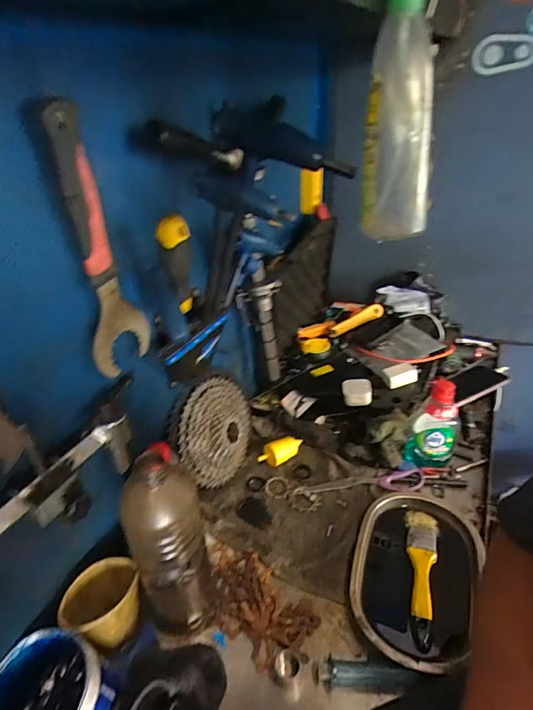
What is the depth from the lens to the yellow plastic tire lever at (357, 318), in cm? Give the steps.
Opposite edges: (329, 333), (384, 308)
Physical size across the line of sight ≈ 13.4 cm
Size in pixels = √((384 - 329)² + (333 - 308)²) = 60 px
Focal length ≈ 400 px
Distance = focal length · physical size / size in pixels = 400 · 13.4 / 60 = 89.3 cm
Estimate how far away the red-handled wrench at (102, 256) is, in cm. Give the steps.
Opposite edges: (60, 99), (119, 375)
Physical size across the line of sight ≈ 26.7 cm
Size in pixels = √((119 - 60)² + (375 - 99)²) = 282 px
Distance = focal length · physical size / size in pixels = 400 · 26.7 / 282 = 37.9 cm
